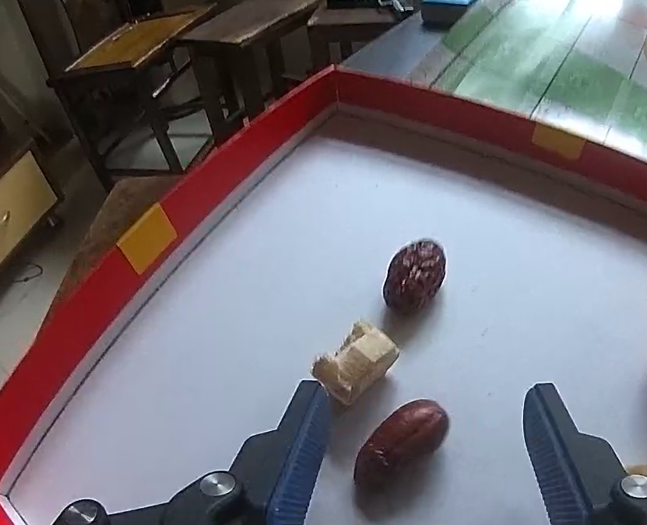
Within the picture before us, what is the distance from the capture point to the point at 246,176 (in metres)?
0.22

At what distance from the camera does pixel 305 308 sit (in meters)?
0.18

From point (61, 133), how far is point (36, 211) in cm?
42.7

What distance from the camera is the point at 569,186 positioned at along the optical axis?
20.4 cm

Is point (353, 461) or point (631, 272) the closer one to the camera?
point (353, 461)

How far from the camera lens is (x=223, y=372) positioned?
0.17 m

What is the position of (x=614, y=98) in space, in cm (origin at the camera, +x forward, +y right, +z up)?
(25.6, 18.3, 11.1)

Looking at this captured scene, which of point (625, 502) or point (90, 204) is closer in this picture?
point (625, 502)

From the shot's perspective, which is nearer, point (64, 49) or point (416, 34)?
point (416, 34)

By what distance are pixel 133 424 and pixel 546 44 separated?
0.33 m

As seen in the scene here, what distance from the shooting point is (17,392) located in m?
0.15

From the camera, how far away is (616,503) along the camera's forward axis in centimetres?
6.1

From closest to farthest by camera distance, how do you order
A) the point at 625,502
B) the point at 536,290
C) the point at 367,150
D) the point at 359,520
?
the point at 625,502 < the point at 359,520 < the point at 536,290 < the point at 367,150

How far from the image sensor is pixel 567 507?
6.9cm

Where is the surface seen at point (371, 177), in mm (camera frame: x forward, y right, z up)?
(222, 22, 40)

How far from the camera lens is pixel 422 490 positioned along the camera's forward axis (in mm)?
129

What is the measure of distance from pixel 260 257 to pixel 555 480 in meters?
0.15

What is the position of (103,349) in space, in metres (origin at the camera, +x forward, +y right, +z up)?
(0.177, -0.090, -0.033)

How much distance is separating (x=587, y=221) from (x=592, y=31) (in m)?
0.20

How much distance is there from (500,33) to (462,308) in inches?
8.82

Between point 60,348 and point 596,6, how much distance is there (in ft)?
1.36

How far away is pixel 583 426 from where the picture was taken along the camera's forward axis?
0.13 m

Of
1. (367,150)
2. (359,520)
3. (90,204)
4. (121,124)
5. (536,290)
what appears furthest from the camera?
(121,124)
